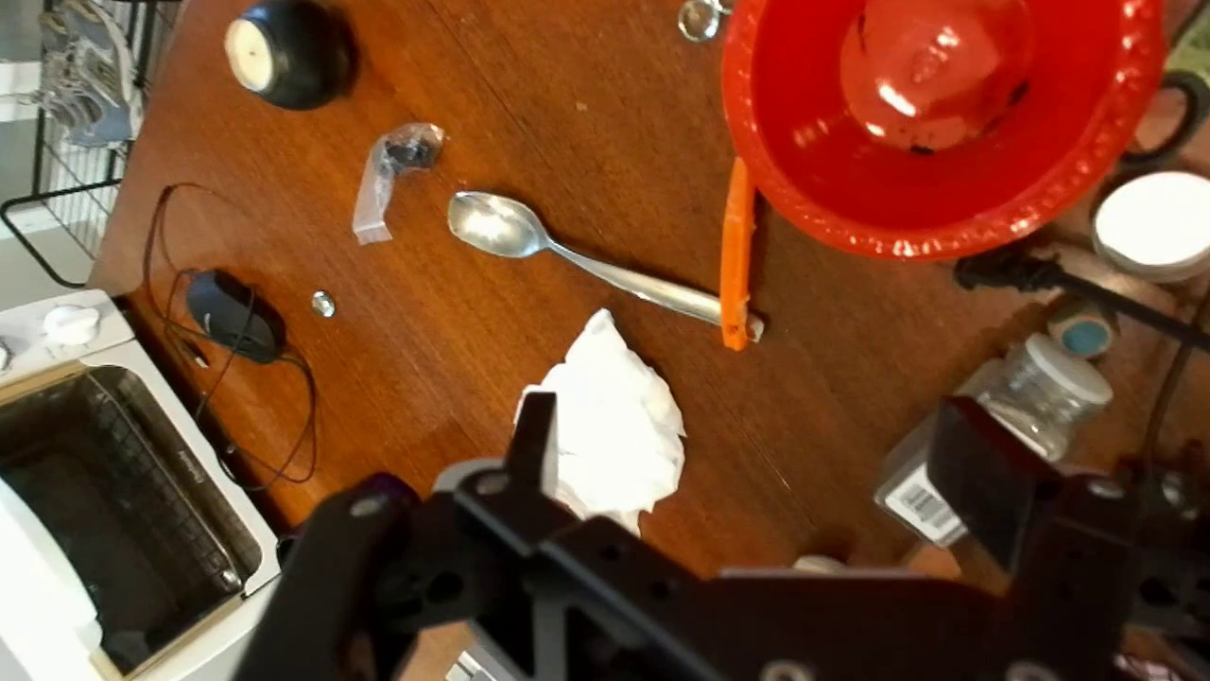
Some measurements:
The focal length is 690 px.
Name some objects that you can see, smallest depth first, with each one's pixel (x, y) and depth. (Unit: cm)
- white round lid: [1157, 219], 26.9 cm
- white round lid: [1077, 375], 28.3 cm
- clear plastic jar: [1044, 392], 28.6 cm
- red plastic bowl: [885, 129], 31.0 cm
- orange plastic tool: [738, 220], 34.3 cm
- white round lid: [250, 52], 41.4 cm
- metal spoon: [498, 225], 41.7 cm
- clear plastic bag: [408, 148], 42.9 cm
- white crumpled tissue: [621, 431], 43.4 cm
- black computer mouse: [227, 309], 60.6 cm
- white toaster oven: [128, 551], 65.5 cm
- gray sneaker: [101, 61], 127.4 cm

